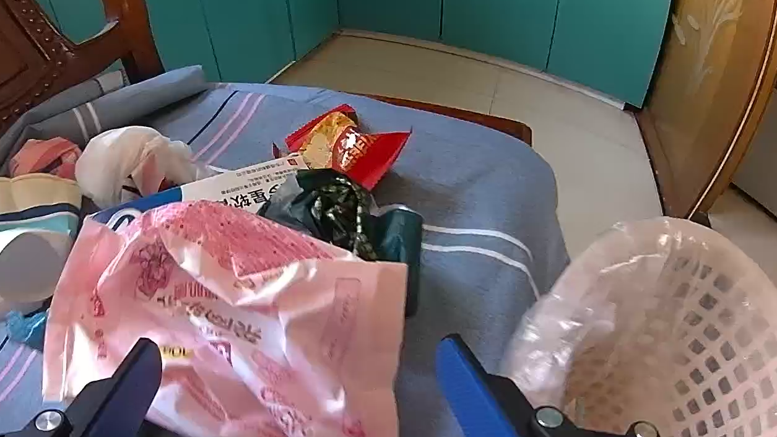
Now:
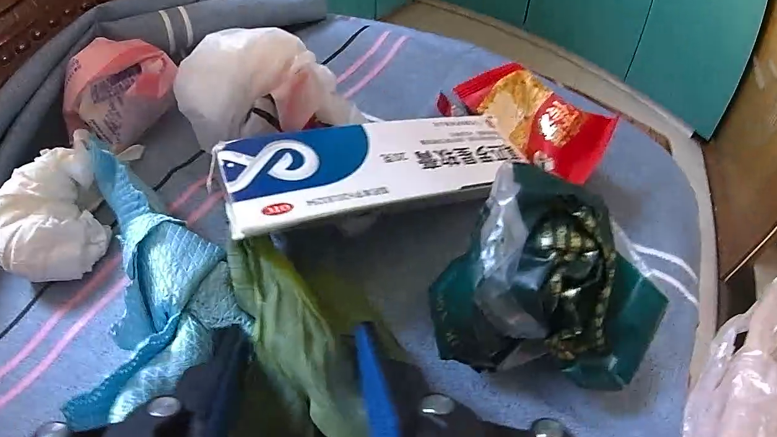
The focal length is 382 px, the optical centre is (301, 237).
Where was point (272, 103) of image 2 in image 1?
[132, 180]
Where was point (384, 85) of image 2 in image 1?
[242, 142]
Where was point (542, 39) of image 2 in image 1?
[459, 49]
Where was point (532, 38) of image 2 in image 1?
[450, 50]
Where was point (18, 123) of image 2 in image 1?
out of view
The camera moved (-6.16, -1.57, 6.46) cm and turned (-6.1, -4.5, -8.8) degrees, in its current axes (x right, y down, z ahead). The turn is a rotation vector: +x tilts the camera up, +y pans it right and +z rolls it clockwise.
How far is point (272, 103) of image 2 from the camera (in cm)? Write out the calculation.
Same point in image 1: (132, 180)
Lens distortion: too large to triangulate
Depth ≈ 14.1 cm
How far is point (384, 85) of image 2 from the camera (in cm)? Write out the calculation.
Same point in image 1: (242, 142)
Lens distortion: too large to triangulate
Depth ≈ 21.5 cm
